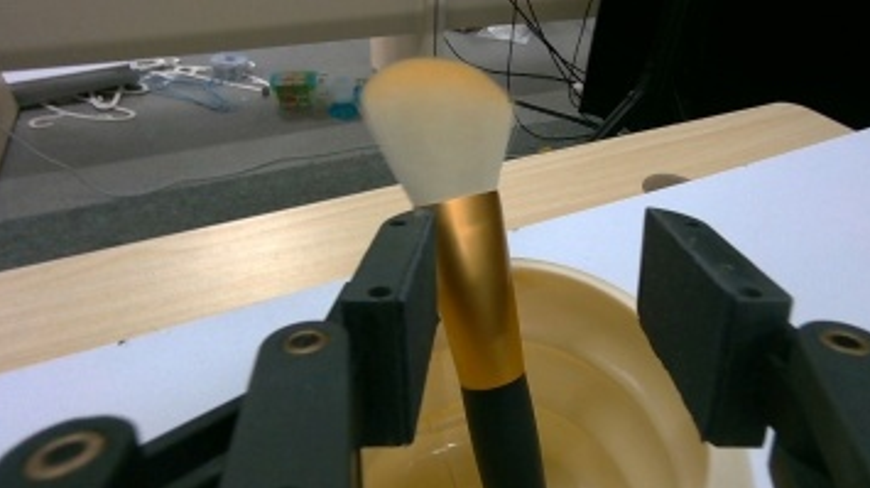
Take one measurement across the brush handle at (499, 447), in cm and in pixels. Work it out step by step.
Actual span ≈ 1.4 cm
Edge pixels: (473, 453), (538, 440)
Span in pixels = √((538 - 473)² + (453 - 440)²) = 66 px
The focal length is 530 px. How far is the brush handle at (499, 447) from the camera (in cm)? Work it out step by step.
Depth = focal length × actual span / span in pixels = 530 × 1.4 / 66 = 11.2 cm
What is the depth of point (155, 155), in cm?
140.6
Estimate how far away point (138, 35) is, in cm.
108.4
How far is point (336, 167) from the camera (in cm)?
144.8
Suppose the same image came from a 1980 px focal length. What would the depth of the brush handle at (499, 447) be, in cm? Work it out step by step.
Depth = focal length × actual span / span in pixels = 1980 × 1.4 / 66 = 42.0 cm
